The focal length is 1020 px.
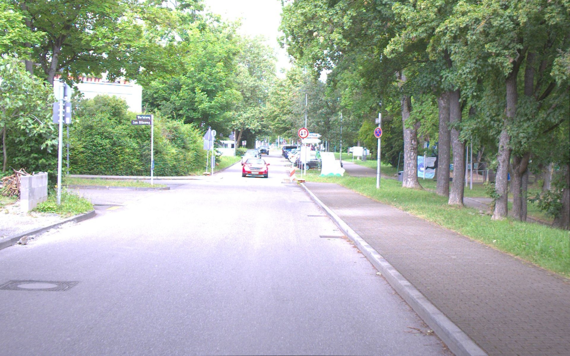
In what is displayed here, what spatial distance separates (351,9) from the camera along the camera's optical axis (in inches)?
989

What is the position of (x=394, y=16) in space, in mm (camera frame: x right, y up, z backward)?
(2802, 3944, -25498)

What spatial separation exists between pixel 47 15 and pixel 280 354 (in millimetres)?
35334

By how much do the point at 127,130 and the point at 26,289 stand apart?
42474 mm

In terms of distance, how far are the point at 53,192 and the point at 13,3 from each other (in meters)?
15.6

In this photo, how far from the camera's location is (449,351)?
319 inches

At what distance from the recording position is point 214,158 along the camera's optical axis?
69882mm

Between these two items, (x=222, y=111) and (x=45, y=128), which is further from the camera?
(x=222, y=111)

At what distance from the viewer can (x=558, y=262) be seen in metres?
13.1

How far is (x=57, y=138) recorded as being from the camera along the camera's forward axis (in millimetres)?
25418

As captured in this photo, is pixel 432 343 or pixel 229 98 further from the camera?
pixel 229 98

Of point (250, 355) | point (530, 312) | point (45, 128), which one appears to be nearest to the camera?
point (250, 355)

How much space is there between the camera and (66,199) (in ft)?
73.7

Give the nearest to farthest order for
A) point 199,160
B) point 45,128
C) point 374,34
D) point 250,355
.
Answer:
1. point 250,355
2. point 45,128
3. point 374,34
4. point 199,160

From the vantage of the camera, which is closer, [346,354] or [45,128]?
[346,354]

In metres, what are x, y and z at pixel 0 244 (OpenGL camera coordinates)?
(-4.17, -1.02, -15.02)

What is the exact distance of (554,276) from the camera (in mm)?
12090

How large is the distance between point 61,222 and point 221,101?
58.1 m

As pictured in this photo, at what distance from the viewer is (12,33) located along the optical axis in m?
35.5

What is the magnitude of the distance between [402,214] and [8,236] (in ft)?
35.1

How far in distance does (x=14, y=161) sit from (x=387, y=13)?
10.1 meters

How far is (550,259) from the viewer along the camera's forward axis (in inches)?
527

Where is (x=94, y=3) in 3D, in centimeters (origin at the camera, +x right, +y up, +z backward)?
(-736, 664, -3969)
